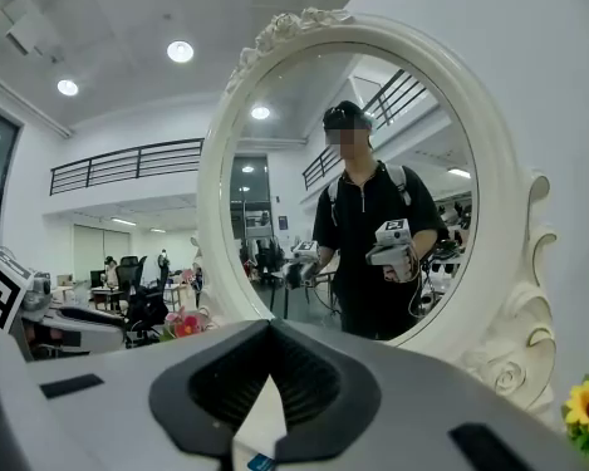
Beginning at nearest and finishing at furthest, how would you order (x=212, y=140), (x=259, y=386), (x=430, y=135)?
1. (x=259, y=386)
2. (x=212, y=140)
3. (x=430, y=135)

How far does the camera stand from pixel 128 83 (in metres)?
2.845

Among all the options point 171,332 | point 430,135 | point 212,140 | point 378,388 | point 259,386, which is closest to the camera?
point 378,388

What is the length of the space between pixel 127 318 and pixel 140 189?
332.3 cm

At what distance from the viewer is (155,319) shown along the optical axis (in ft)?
5.732

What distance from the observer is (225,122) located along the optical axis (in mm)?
376

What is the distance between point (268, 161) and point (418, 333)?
220.93 inches

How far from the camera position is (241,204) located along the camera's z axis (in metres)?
5.136

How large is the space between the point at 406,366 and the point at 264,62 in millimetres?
500

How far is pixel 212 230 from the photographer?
38.9 centimetres

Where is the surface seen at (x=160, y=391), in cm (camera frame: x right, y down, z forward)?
(-3.8, 4.7, 3.9)

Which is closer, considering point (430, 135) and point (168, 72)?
point (430, 135)

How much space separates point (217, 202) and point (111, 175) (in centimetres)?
536.7

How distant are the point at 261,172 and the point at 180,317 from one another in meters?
5.316

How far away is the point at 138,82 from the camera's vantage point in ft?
9.562

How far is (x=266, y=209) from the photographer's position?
17.256 ft

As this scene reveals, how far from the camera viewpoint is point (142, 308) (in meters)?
1.702

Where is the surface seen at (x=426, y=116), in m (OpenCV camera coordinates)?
(2.107, -1.803, 2.403)

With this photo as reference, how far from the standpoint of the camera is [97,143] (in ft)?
10.559

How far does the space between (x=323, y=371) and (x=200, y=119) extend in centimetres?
520.4

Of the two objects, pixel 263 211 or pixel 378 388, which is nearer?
pixel 378 388

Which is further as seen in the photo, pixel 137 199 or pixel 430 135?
pixel 137 199

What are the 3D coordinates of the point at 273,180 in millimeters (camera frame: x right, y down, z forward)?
(-593, -1591, 5290)
